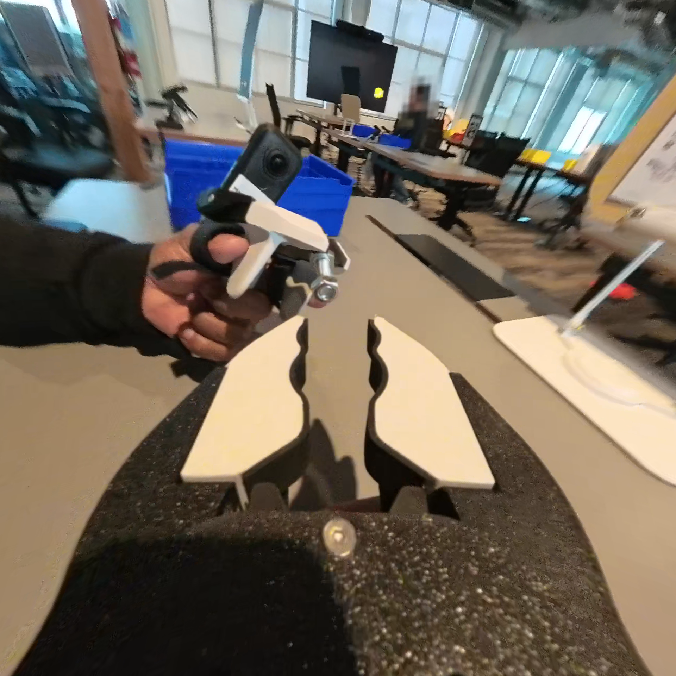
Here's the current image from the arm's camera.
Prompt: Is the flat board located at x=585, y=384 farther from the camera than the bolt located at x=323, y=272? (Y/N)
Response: Y

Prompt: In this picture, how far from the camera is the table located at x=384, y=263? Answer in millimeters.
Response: Roughly 492 millimeters.

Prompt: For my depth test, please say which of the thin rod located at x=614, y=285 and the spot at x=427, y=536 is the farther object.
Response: The thin rod located at x=614, y=285 sits farther back.

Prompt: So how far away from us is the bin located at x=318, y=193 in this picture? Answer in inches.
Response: 18.5 inches.

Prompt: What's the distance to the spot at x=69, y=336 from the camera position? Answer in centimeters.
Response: Roughly 25.2 centimeters.

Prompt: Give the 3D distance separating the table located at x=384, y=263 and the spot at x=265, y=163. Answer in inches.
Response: ~11.4 inches

